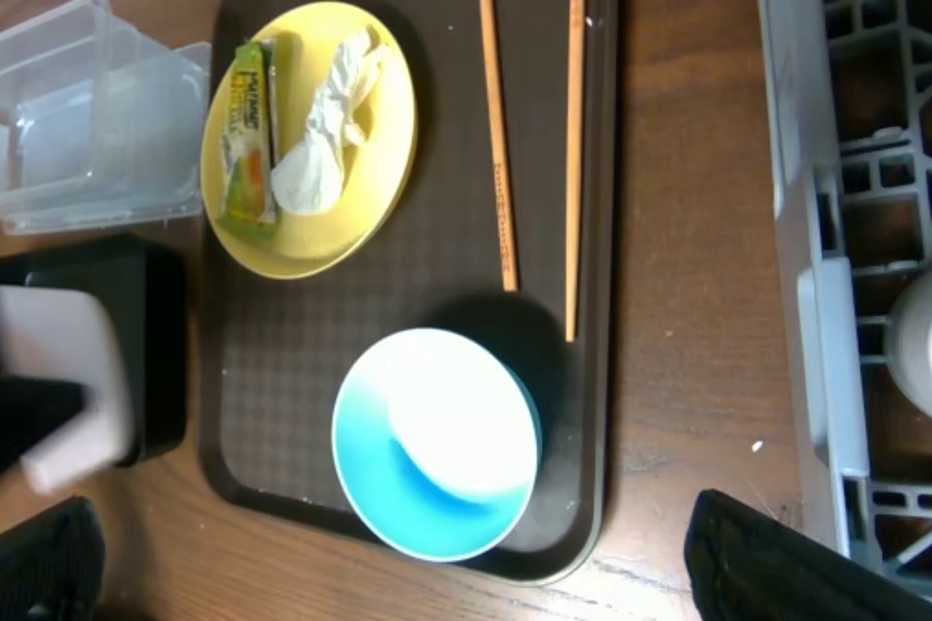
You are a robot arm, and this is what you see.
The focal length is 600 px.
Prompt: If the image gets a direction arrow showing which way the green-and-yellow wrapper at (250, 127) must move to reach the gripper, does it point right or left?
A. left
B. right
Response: B.

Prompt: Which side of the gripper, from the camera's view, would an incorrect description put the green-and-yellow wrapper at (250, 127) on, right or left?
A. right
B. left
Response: A.

